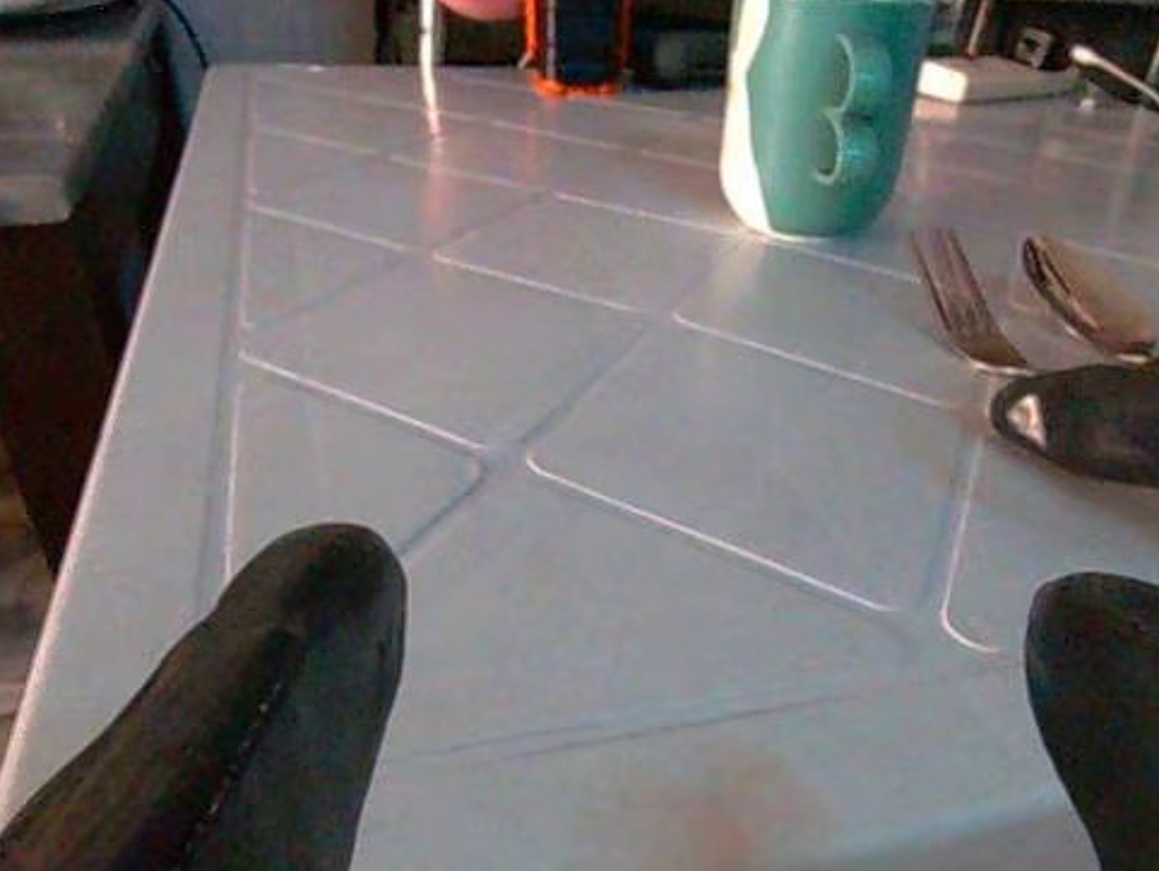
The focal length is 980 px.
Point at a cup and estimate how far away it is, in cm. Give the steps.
Pixel: (825, 58)
Endpoints: (727, 90), (908, 130)
Apparent size = sqrt((908 - 727)^2 + (130 - 90)^2) = 185 px
Actual size: about 7.5 cm
Distance = focal length * actual size / apparent size = 980 * 7.5 / 185 = 39.7 cm
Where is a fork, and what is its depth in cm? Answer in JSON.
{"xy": [970, 328], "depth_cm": 32.6}
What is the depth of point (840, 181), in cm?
39.1
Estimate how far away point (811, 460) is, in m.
0.25
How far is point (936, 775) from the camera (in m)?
0.16
